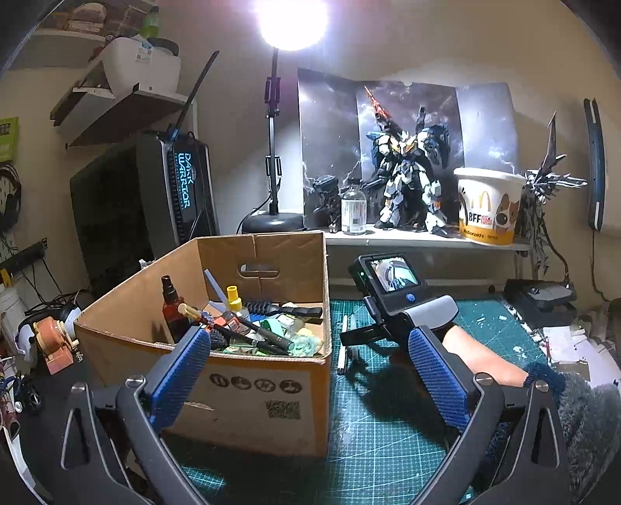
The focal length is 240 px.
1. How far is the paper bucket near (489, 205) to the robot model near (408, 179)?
about 0.178 metres
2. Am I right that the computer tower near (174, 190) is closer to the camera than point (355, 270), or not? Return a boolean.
false
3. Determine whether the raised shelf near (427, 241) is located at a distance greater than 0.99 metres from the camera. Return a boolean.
false
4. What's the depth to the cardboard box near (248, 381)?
about 0.146 metres
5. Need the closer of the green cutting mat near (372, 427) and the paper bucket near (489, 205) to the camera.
the green cutting mat
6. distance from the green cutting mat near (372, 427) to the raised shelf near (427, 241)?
about 0.354 metres
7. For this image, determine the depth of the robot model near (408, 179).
about 0.444 metres
